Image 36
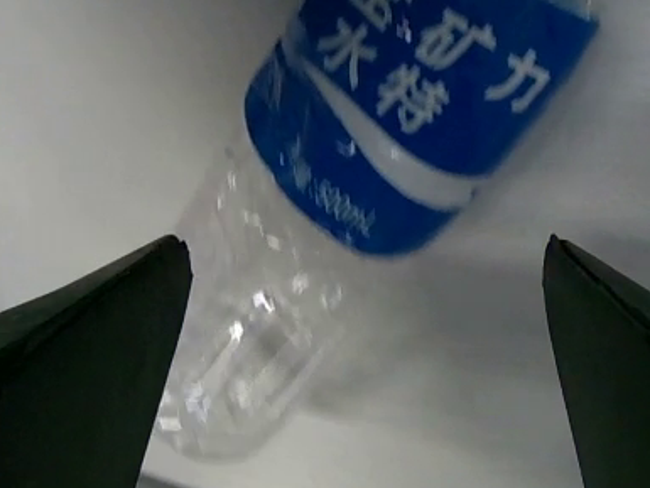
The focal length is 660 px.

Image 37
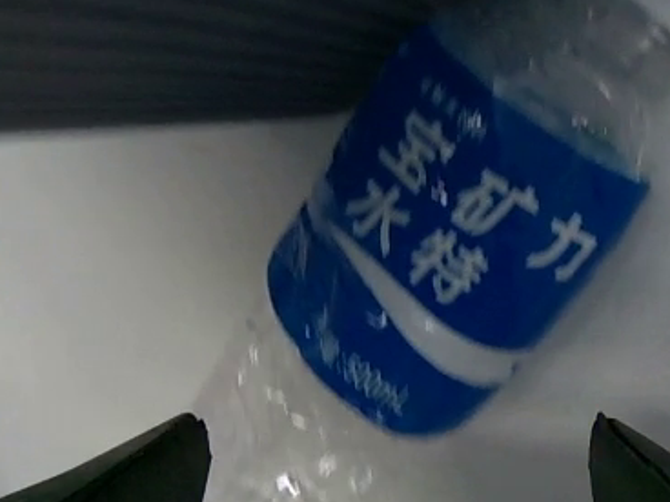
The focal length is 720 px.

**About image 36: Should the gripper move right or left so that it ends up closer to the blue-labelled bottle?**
right

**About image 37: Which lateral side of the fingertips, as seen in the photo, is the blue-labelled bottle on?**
right

